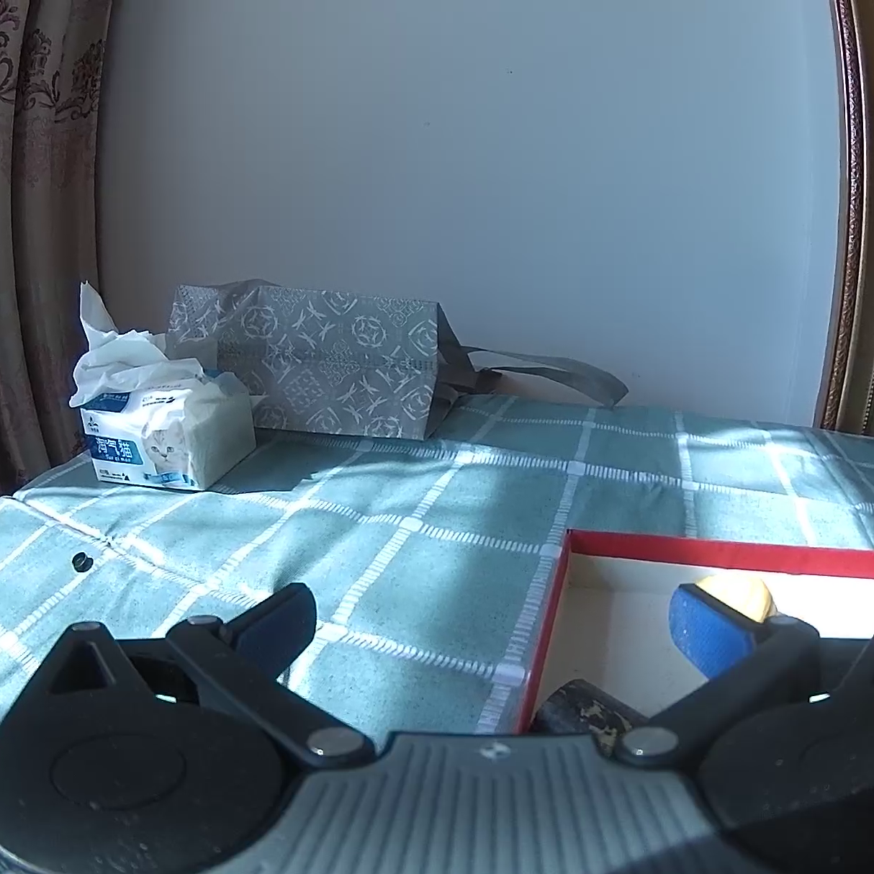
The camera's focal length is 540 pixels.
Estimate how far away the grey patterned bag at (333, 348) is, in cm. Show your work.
Real span ≈ 12.1 cm
Endpoints: (323, 432), (340, 292)
Apparent span = √((340 − 323)² + (432 − 292)²) = 141 px
Depth = focal length × real span / apparent span = 540 × 12.1 / 141 = 46.3 cm
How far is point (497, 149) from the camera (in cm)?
61.9
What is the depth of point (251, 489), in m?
0.38
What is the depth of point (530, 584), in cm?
29.1
